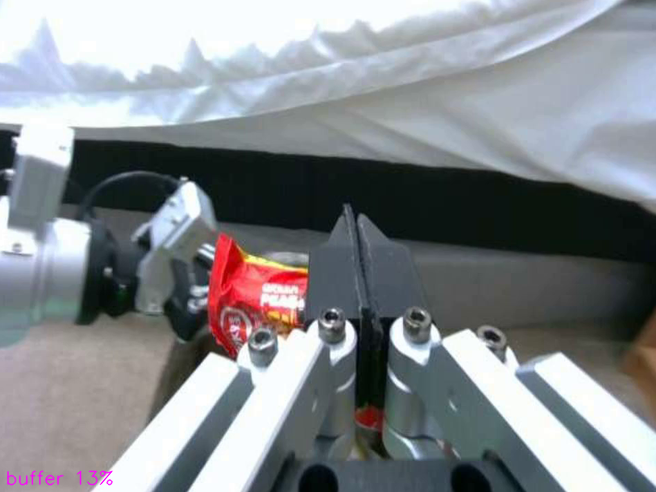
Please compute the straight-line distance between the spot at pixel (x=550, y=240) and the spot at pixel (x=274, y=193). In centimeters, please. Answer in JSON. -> {"value_cm": 51.8}
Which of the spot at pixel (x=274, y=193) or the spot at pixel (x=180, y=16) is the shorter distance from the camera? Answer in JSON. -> {"value": "spot at pixel (x=180, y=16)"}
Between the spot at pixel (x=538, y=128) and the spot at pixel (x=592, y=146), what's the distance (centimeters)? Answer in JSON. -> {"value_cm": 8.8}
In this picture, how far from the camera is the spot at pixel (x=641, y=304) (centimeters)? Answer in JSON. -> {"value_cm": 67.0}
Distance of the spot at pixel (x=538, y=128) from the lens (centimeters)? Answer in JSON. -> {"value_cm": 46.6}
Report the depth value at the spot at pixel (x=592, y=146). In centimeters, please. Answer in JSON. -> {"value_cm": 47.4}
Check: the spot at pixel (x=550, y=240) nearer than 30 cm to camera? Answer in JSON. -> {"value": false}
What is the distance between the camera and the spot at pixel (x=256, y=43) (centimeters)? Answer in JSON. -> {"value_cm": 41.7}
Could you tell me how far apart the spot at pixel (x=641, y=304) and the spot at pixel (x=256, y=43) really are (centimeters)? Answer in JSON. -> {"value_cm": 82.4}
